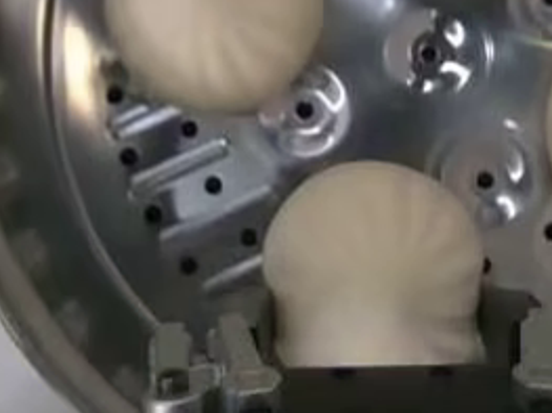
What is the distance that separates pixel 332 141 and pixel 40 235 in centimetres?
10.1

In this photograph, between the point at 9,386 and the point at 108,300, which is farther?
the point at 9,386

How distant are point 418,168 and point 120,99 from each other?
11.2 cm

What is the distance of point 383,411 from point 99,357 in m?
0.089

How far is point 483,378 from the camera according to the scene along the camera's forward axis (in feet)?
0.529

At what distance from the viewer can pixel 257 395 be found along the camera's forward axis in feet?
0.504

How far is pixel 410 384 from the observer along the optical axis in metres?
0.162

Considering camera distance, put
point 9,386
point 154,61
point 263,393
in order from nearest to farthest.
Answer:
point 263,393 < point 154,61 < point 9,386

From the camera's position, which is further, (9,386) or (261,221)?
(9,386)

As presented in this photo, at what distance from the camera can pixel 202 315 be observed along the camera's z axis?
0.260m

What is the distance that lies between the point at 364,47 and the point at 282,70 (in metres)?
0.037

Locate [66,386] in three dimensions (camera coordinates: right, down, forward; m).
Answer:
(-0.053, 0.046, 0.190)

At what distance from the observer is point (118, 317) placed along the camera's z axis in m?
0.248

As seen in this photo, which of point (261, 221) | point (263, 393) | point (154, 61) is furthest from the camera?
point (261, 221)

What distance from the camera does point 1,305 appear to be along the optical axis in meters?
0.193

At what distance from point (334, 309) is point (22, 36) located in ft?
0.456

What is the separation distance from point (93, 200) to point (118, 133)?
0.026m

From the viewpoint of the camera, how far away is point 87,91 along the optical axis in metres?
0.259

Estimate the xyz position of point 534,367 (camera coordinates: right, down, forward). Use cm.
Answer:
(5.9, 3.7, 15.4)

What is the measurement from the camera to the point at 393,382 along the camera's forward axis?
0.163 m

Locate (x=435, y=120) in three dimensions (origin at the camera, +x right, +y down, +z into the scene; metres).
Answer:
(0.057, -0.031, 0.240)

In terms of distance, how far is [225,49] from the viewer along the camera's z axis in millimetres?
215
